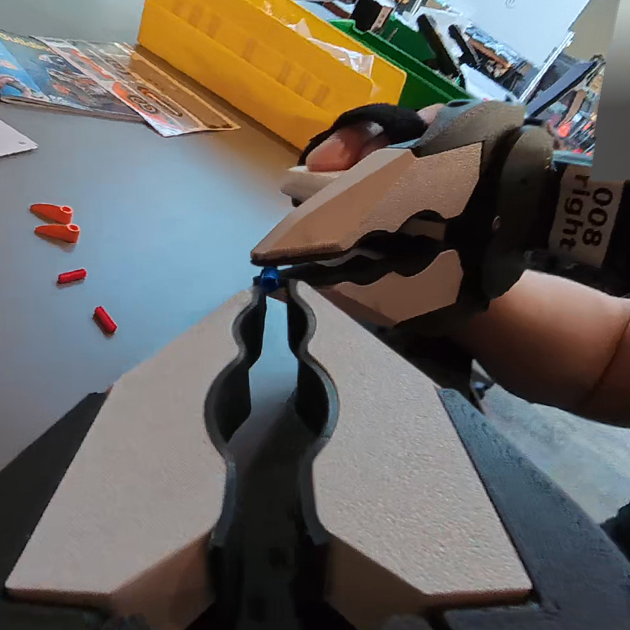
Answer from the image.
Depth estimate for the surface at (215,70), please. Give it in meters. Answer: Roughly 0.613 m
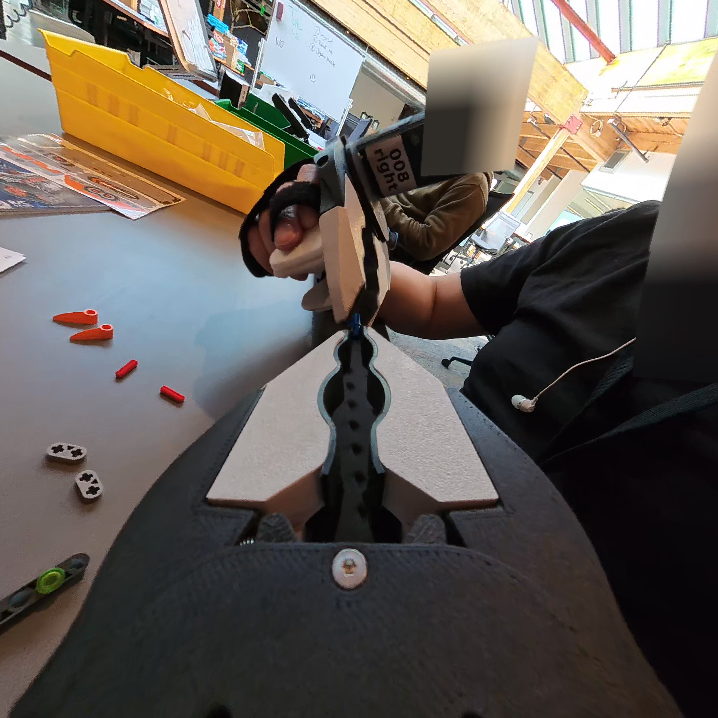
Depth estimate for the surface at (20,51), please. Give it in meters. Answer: Roughly 0.601 m
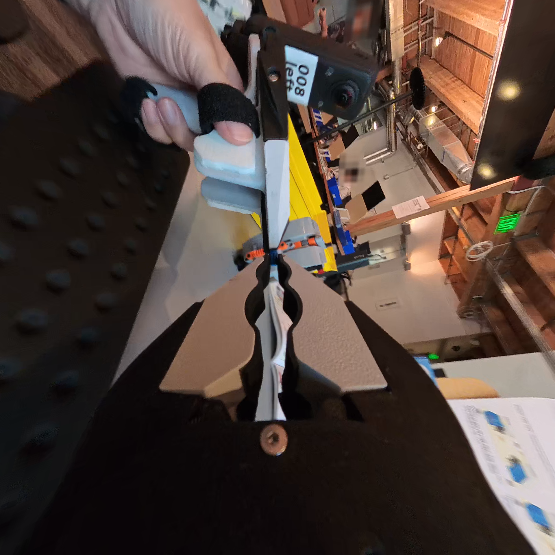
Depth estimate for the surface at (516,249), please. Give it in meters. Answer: Roughly 4.069 m
